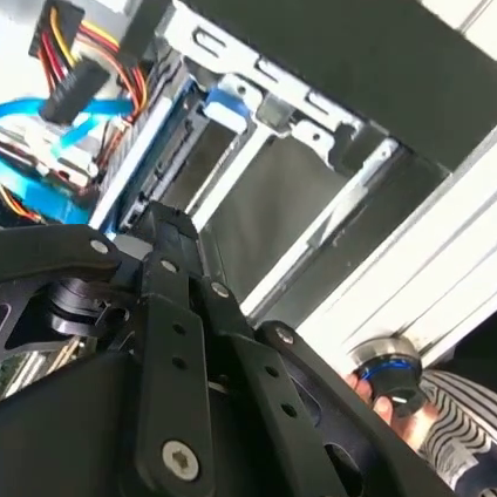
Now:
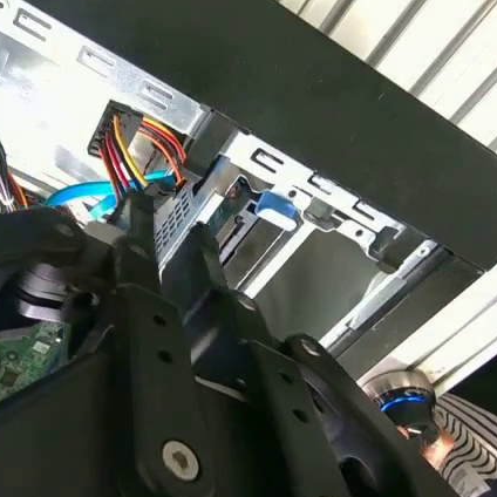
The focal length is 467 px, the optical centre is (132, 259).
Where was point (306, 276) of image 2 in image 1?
[275, 213]
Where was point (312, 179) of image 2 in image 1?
[258, 65]
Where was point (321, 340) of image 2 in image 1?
[281, 261]
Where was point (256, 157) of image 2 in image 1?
[195, 38]
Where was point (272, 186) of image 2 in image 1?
[219, 79]
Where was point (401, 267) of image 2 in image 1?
[361, 172]
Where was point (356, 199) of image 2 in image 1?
[307, 89]
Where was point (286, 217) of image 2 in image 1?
[237, 117]
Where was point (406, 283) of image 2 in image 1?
[367, 191]
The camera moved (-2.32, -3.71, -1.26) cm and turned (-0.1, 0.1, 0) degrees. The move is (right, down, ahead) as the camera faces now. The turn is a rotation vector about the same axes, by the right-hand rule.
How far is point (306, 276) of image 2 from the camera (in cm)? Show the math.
Same point in image 1: (275, 213)
Lens distortion: small
Corrected for the turn = (275, 213) rotated by (0.1, -0.1, 0) degrees = (274, 212)
Disparity in y = 212 - 276 = -64 px
Pixels from centre = 212 - 259 = -47 px
Depth = (focal length × move down - pixels from centre × move ahead) / disparity = (467 × (-3.71) - (-47) × (-1.26)) / (-64) = (-1732.57 - 59.22) / (-64) = -1791.79 / (-64) = 28.0 cm
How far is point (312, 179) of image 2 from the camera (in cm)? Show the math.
Same point in image 1: (258, 65)
Lens distortion: small
Corrected for the turn = (258, 65) rotated by (0.1, -0.1, 0) degrees = (257, 64)
Disparity in y = 64 - 179 = -115 px
Pixels from centre = 64 - 259 = -195 px
Depth = (focal length × move down - pixels from centre × move ahead) / disparity = (467 × (-3.71) - (-195) × (-1.26)) / (-115) = (-1732.57 - 245.7) / (-115) = -1978.27 / (-115) = 17.2 cm
